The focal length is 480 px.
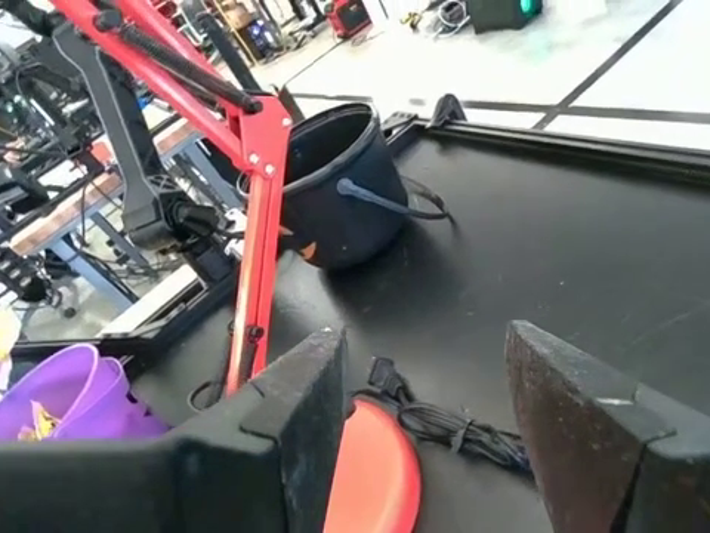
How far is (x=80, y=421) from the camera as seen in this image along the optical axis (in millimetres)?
414

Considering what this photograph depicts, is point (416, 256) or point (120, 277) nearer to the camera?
point (416, 256)

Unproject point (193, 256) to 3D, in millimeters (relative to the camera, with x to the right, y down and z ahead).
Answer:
(-214, -13, 650)

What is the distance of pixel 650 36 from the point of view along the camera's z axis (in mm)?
2416

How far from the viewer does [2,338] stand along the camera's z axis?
38.9 centimetres

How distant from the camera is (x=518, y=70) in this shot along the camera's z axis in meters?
2.920

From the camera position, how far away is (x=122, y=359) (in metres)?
0.652

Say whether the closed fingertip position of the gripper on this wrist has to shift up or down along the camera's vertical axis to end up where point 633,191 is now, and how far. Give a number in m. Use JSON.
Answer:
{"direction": "up", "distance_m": 0.088}

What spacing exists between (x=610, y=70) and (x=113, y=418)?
270.9cm

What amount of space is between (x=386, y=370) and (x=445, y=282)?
0.113 m

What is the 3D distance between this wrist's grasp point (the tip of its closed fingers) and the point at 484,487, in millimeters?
248

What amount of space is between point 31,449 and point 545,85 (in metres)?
2.966

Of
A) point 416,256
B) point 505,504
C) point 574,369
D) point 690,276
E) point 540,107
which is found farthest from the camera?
point 540,107

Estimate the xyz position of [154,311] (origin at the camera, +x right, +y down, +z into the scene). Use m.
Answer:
(-0.298, 0.068, 0.734)

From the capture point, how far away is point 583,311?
0.368 metres

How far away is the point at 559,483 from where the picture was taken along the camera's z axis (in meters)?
0.080

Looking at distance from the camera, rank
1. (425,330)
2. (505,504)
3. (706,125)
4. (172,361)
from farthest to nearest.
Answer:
(706,125) > (172,361) > (425,330) > (505,504)

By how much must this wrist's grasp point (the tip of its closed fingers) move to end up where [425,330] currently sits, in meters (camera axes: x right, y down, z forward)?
(0.049, 0.041, 0.333)

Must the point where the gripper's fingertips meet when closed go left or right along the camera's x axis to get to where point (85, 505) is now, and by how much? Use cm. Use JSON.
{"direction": "left", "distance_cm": 3.7}

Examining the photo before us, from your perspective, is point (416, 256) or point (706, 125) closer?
point (416, 256)

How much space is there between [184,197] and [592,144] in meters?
0.483

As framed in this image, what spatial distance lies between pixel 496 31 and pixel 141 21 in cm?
394.8

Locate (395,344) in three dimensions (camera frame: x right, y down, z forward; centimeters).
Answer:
(3.9, 7.3, 44.7)

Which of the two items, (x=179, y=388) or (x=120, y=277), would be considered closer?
(x=179, y=388)

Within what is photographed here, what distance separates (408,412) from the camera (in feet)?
1.222

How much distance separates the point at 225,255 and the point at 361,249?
22.4 cm

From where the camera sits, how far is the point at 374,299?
512 mm
